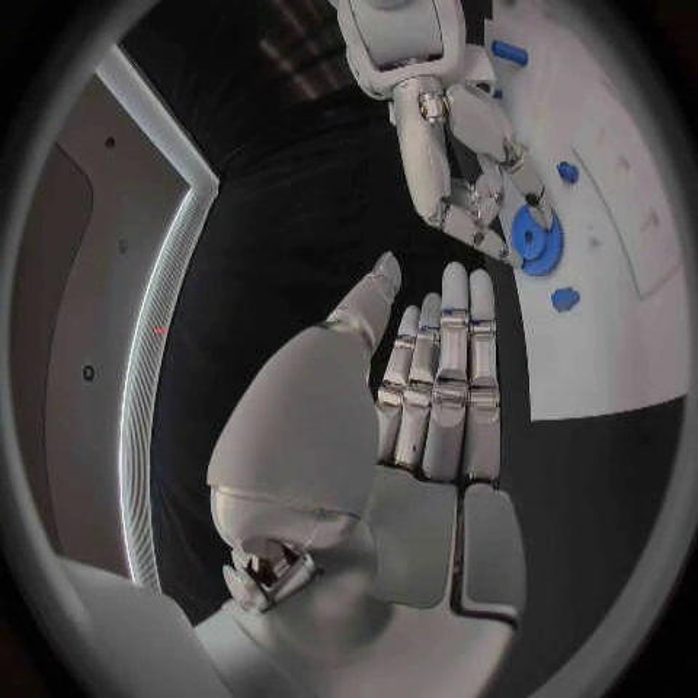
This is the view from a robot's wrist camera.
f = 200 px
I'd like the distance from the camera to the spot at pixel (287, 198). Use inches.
35.1 in
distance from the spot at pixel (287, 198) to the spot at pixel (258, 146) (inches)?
24.0 in
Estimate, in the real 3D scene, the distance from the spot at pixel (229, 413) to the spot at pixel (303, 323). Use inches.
15.9 in
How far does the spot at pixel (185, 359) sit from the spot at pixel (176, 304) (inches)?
14.8 in
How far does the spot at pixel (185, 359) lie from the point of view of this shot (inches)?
30.5 in
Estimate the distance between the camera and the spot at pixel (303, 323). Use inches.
26.7 in
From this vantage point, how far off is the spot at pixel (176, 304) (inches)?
35.7 in
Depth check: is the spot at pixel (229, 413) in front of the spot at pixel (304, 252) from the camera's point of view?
yes
